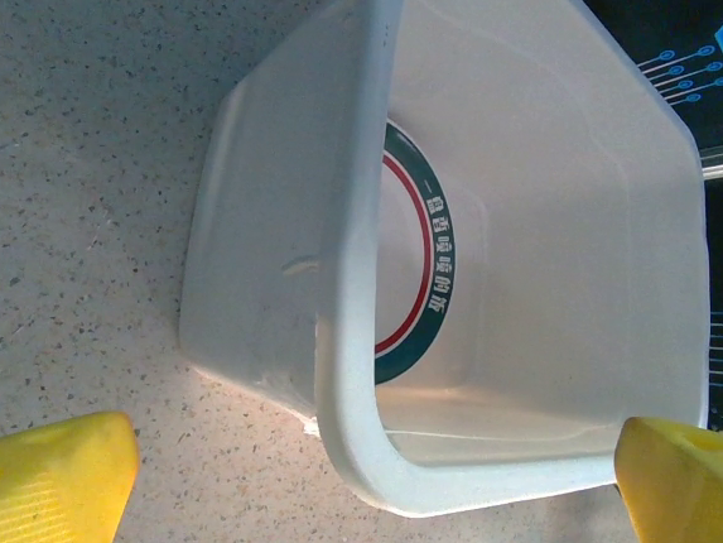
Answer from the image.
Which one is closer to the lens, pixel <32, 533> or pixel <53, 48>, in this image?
Pixel <32, 533>.

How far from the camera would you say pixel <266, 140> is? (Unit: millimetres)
213 millimetres.

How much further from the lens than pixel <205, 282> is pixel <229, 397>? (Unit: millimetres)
46 millimetres.

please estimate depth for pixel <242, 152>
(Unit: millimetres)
240 millimetres.

